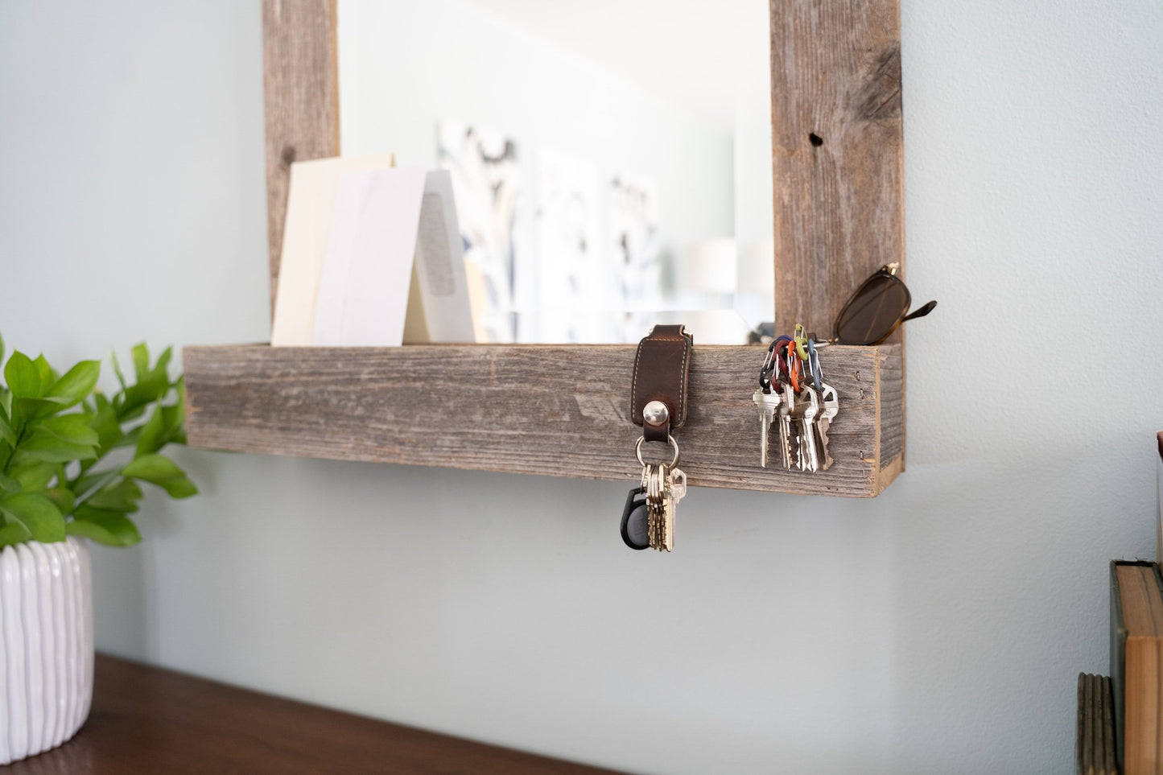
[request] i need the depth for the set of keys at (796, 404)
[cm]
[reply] The set of keys at (796, 404) appears at a camera distance of 73.5 centimetres.
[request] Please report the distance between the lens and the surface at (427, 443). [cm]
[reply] In this image, the depth of the surface at (427, 443) is roughly 89.1 centimetres.
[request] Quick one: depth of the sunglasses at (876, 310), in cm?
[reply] The camera is separated from the sunglasses at (876, 310) by 81.7 centimetres.
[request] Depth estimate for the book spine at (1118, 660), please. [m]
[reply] The book spine at (1118, 660) is at a depth of 0.675 metres.
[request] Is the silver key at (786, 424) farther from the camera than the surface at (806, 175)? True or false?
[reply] false
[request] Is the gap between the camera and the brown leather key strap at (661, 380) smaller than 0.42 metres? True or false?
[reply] false
